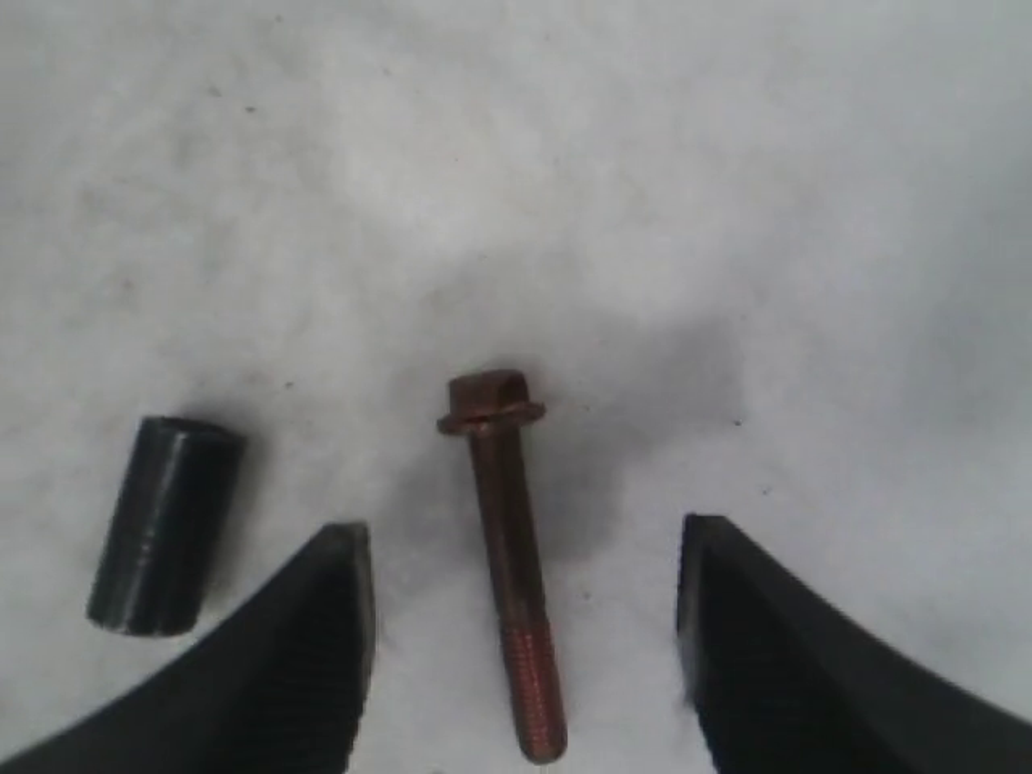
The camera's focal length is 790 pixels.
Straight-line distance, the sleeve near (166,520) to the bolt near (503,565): 6 centimeters.
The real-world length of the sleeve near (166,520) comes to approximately 4 centimeters.
